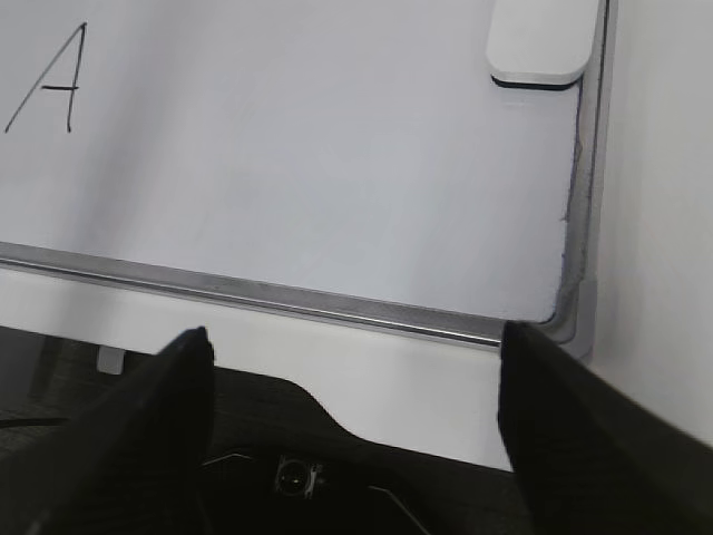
What distance is the spot at <660, 22> from the camera at (inches)? Roughly is fine.

I'd say 14 inches.

How far into the scene is the spot at <547, 414>, counting from the camera (inches)? Roughly is fine.

4 inches, roughly.

Which object has the greater depth, the spot at <393, 219> or the spot at <351, 23>?

The spot at <351, 23>, I'd say.

The spot at <554, 428> closer than 6 inches to the lens?

Yes

